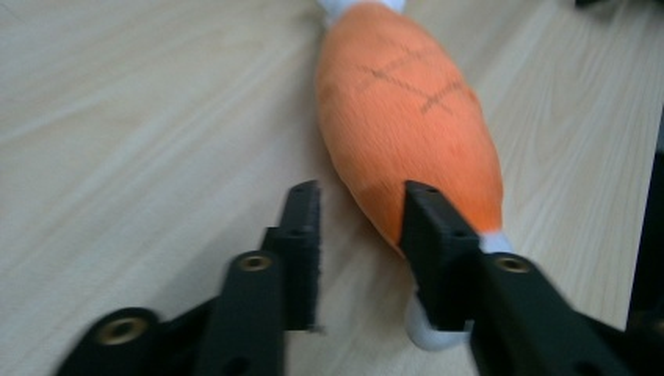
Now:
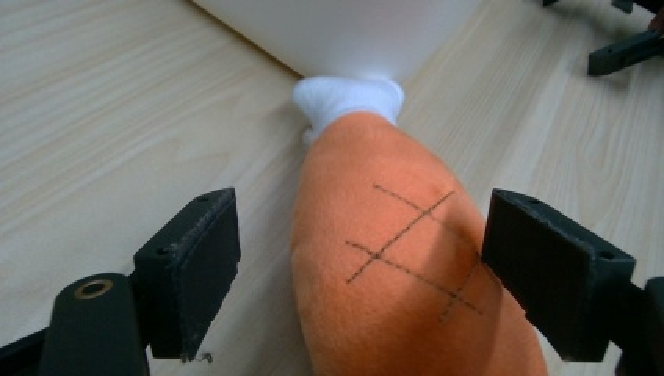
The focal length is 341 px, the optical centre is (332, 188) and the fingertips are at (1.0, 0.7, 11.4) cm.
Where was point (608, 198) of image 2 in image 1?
[578, 101]
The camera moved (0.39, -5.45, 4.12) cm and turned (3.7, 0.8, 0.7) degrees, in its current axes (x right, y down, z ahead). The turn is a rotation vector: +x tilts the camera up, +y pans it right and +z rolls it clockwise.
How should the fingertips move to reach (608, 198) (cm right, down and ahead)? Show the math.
Match in image 1: (578, 101)
Lens distortion: small
Corrected for the turn = (578, 101) rotated by (-3.7, -0.8, -0.7) degrees = (566, 122)
Shift in y = 122 - 198 = -76 px
Pixels from centre = 122 - 188 = -66 px
Depth = (focal length * move down - pixels from centre * move ahead) / shift = (341 * (-5.45) - (-66) * 4.12) / (-76) = (-1858.45 - (-271.92)) / (-76) = -1586.53 / (-76) = 20.9 cm
Right of the camera ~ 17.1 cm
Down from the camera ~ 0.6 cm
From the fingertips = (right, down, depth) - fingertips = (17.1, 0.6, 20.9) - (1.0, 0.7, 11.4) = (16.1, -0.1, 9.5) cm
Between the fingers? no
